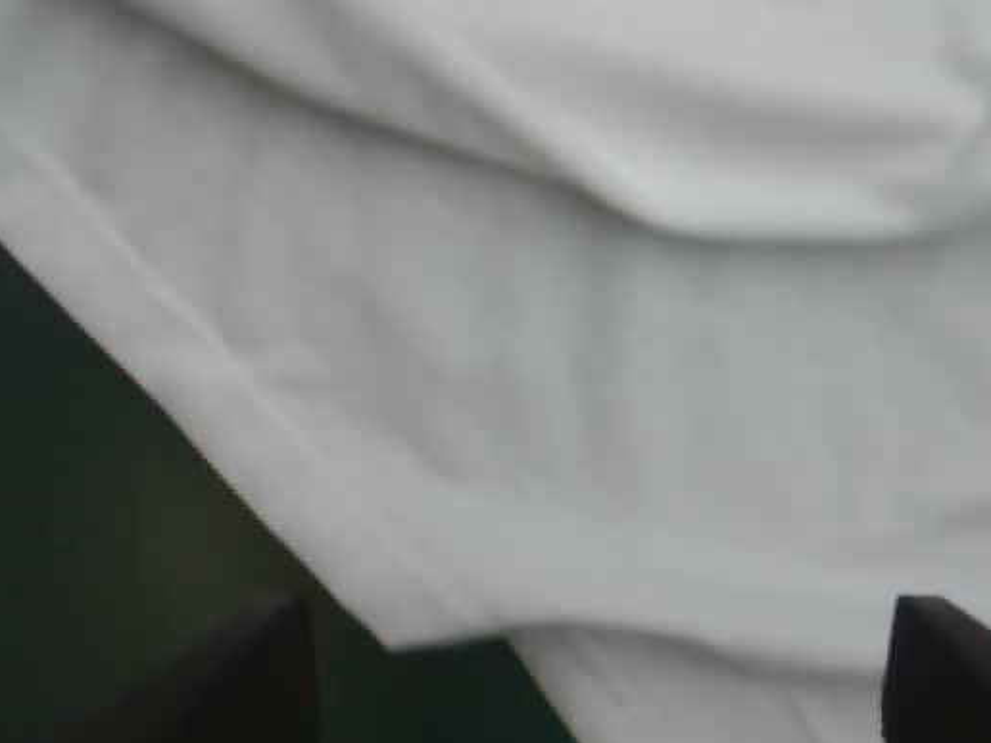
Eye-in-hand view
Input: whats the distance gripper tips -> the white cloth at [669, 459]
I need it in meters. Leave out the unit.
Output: 0.126
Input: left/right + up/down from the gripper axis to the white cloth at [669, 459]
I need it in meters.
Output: 0.018 right; 0.025 down
